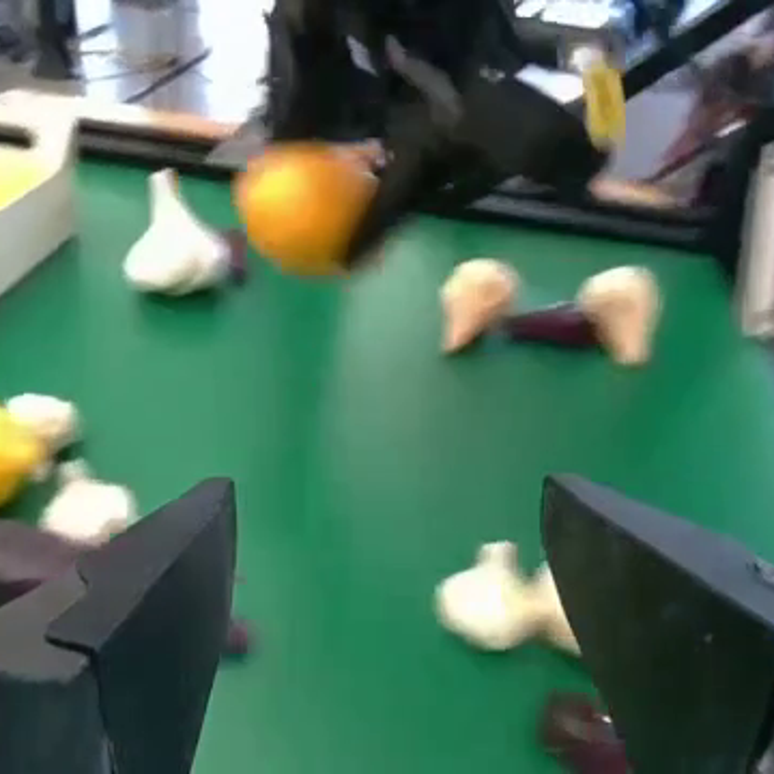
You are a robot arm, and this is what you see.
How broad is the garlic clove near x=620, y=293 in m? Round it. Reply in plain English.
Answer: Around 0.05 m across.
